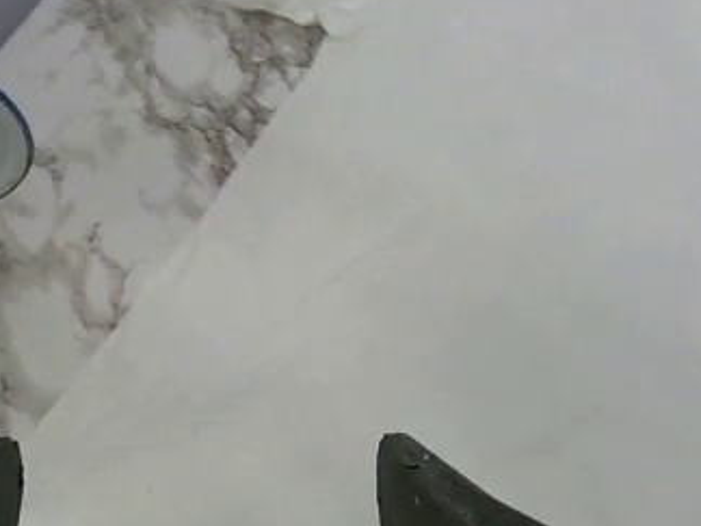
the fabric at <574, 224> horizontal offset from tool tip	171mm right
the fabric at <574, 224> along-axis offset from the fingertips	219mm
